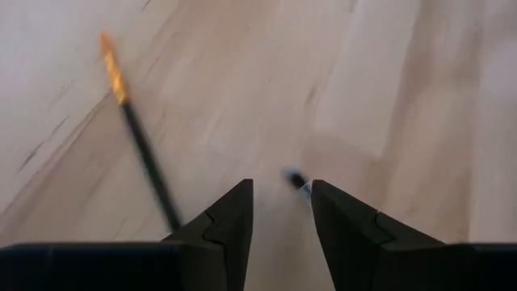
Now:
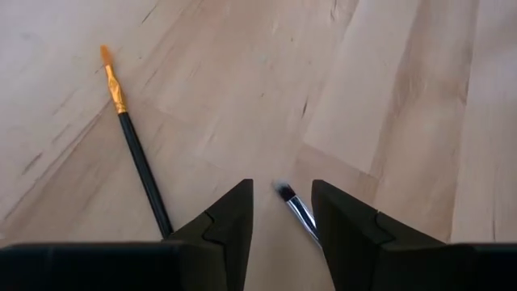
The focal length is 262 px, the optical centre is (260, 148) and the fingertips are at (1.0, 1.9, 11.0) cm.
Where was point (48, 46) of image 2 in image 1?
[48, 34]
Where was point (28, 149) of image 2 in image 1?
[27, 140]
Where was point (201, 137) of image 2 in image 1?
[206, 125]
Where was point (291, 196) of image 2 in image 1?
[303, 183]
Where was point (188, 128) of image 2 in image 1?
[192, 117]
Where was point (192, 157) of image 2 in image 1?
[197, 145]
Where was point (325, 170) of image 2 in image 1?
[336, 157]
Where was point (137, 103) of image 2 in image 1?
[139, 91]
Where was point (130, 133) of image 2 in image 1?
[132, 122]
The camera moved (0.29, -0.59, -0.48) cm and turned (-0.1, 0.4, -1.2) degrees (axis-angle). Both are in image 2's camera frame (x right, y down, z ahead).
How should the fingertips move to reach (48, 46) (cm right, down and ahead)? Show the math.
Same point in image 1: (48, 34)
Lens distortion: small
Corrected for the turn = (48, 34) rotated by (0.1, -0.4, 1.2) degrees = (47, 28)
Shift in y = 28 - 46 = -18 px
Pixels from centre = 28 - 148 = -120 px
Depth = (focal length * move down - pixels from centre * move ahead) / shift = (262 * (-0.59) - (-120) * (-0.48)) / (-18) = (-154.58 - 57.6) / (-18) = -212.18 / (-18) = 11.8 cm
Right of the camera ~ -9.7 cm
Down from the camera ~ -4.6 cm
From the fingertips = (right, down, depth) - fingertips = (-9.7, -4.6, 11.8) - (1.0, 1.9, 11.0) = (-10.7, -6.5, 0.8) cm
Is that point where the fingertips would close? no
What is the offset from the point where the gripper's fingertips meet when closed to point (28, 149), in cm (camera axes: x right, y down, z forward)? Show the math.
Same point in image 1: (27, 140)
Lens distortion: small
Corrected for the turn = (27, 140) rotated by (0.1, -0.4, 1.2) degrees = (24, 135)
Shift in y = 135 - 149 = -14 px
Pixels from centre = 135 - 148 = -13 px
Depth = (focal length * move down - pixels from centre * move ahead) / shift = (262 * (-0.59) - (-13) * (-0.48)) / (-14) = (-154.58 - 6.24) / (-14) = -160.82 / (-14) = 11.5 cm
Right of the camera = (x - centre x) * depth / focal length = (28 - 260) * 11.5 / 262 = -10.2 cm
Down from the camera = (y - centre y) * depth / focal length = (149 - 148) * 11.5 / 262 = 0.0 cm
From the fingertips = (right, down, depth) - fingertips = (-10.2, 0.0, 11.5) - (1.0, 1.9, 11.0) = (-11.2, -1.9, 0.5) cm
Is that point where the fingertips would close? no
